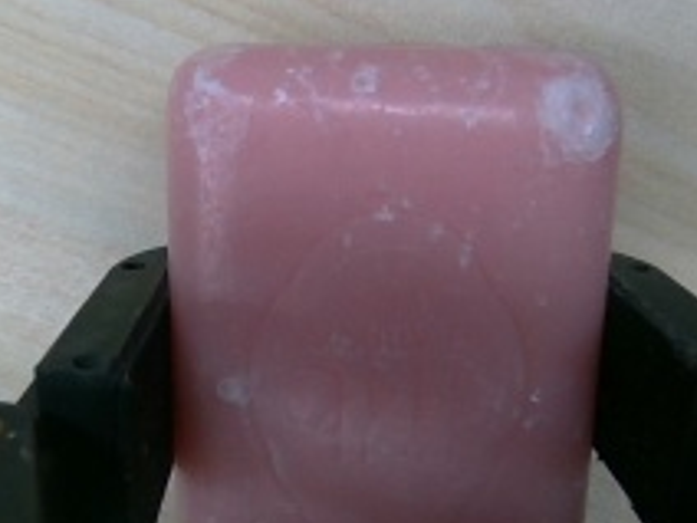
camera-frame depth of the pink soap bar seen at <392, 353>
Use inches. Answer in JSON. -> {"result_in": 3.1}
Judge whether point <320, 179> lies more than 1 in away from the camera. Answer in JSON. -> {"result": true}
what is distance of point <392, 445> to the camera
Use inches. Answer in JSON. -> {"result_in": 3.2}
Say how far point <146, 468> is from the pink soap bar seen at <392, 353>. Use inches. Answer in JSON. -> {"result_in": 1.2}
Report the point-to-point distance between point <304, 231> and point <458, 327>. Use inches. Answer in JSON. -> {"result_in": 0.8}
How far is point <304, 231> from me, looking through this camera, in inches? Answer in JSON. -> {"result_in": 3.0}
